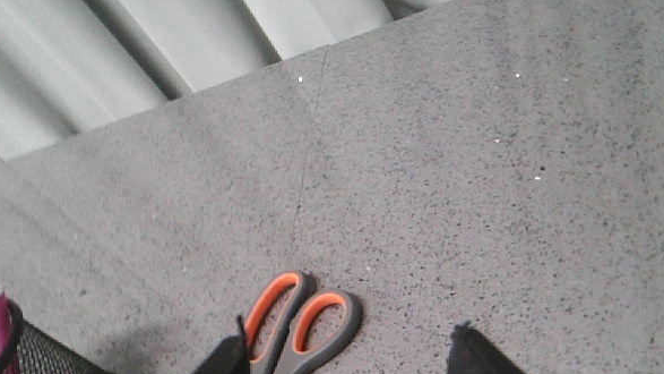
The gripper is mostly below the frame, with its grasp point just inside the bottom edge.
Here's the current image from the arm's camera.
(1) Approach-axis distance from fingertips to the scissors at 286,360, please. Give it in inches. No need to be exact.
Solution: 7 inches in the pointing direction.
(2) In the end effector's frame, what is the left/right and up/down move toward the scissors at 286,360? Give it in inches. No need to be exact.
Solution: It's 1 inch to the left and 5 inches down in the gripper's frame.
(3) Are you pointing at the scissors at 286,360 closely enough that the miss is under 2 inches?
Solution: no
